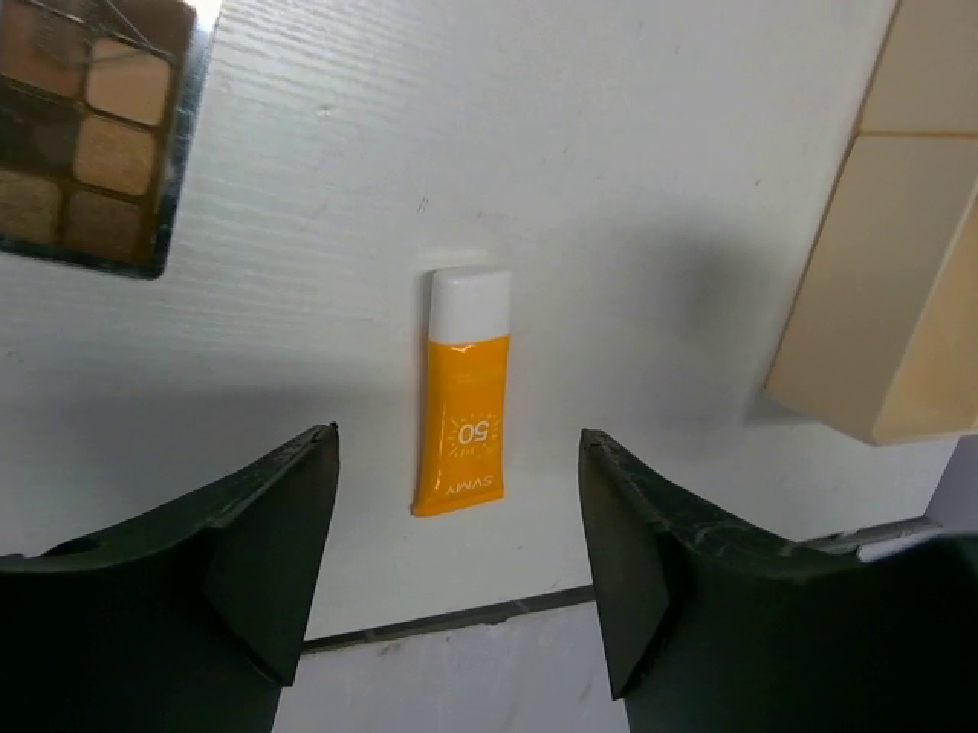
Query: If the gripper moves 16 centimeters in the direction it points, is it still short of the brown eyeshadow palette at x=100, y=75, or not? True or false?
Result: false
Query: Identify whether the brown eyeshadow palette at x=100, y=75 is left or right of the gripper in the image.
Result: left
